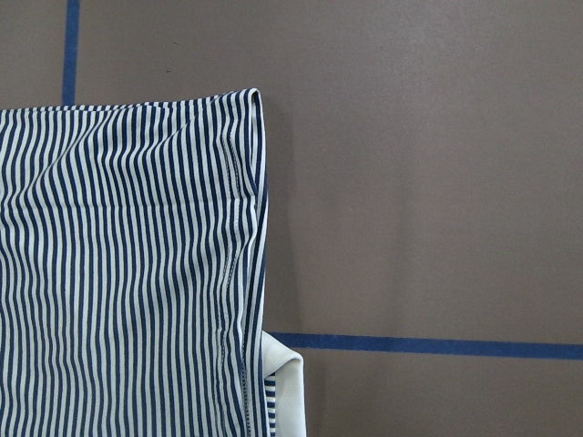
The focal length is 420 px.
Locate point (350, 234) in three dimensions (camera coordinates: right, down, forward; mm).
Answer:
(39, 12, 283)

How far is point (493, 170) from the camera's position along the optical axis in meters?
0.281

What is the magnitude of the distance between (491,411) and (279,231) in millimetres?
181

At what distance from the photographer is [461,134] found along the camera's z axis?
0.284m

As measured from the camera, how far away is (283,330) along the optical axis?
0.932 feet

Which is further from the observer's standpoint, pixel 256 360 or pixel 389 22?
pixel 389 22

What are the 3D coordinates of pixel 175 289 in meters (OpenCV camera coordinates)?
(-0.080, 0.049, 0.286)

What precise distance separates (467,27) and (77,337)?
340 millimetres

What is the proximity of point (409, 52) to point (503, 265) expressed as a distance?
0.515 ft

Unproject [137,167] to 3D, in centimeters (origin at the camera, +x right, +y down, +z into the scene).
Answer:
(-10.5, -3.3, 28.5)

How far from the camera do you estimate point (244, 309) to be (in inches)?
10.74

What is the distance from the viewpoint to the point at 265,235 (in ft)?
0.923

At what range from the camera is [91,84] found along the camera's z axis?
0.305 m

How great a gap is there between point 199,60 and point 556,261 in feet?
0.914

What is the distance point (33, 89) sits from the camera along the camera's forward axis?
1.009ft

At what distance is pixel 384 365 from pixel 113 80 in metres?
0.275

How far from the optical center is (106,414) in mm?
283

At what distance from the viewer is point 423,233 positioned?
11.06 inches

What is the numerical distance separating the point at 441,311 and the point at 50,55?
33.1 centimetres

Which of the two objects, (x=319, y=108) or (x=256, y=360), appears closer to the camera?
(x=256, y=360)
